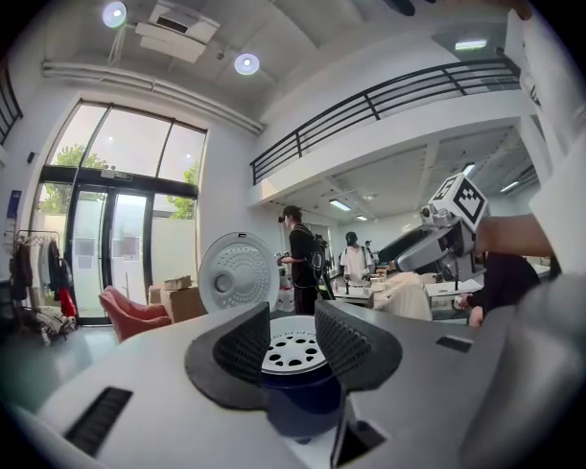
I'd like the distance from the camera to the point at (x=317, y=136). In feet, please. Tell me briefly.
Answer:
About 8.1 ft.
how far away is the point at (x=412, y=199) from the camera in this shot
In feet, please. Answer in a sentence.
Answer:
It's roughly 13.9 ft from the lens.
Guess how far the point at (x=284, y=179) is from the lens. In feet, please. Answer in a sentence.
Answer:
The camera is 8.8 ft from the point at (x=284, y=179).
